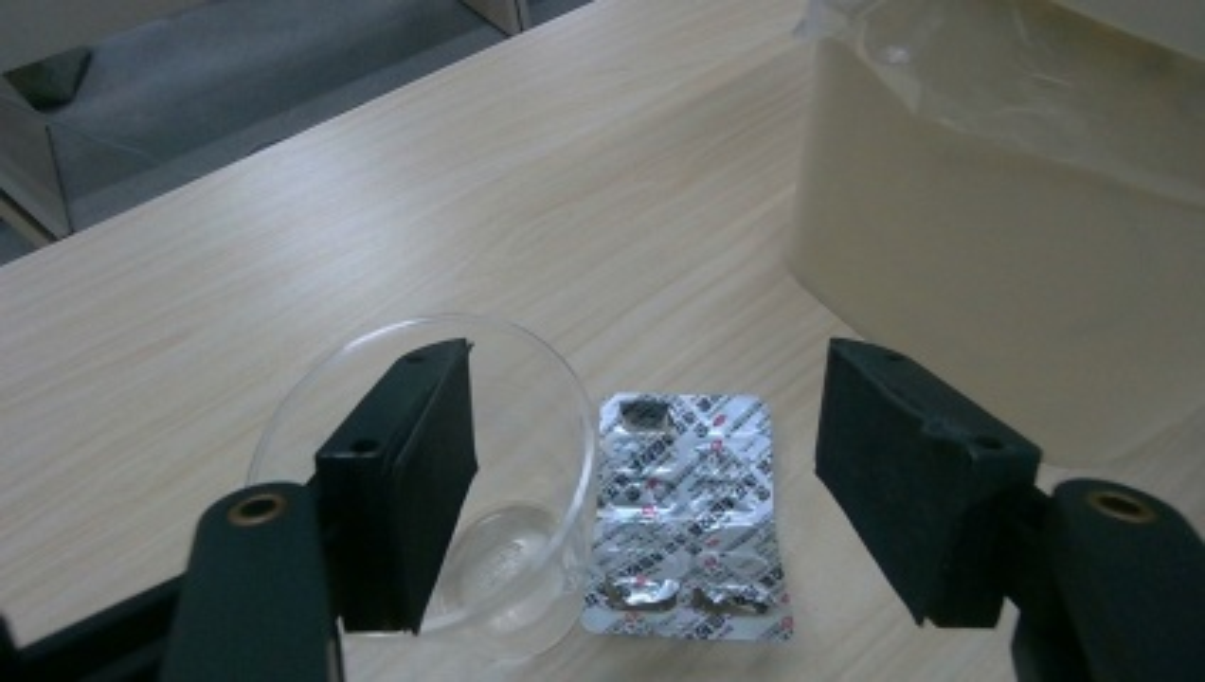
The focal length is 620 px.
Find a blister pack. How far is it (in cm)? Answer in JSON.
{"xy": [689, 583], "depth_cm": 17.5}
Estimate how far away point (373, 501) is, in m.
0.069
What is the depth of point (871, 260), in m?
0.212
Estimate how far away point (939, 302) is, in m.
0.197
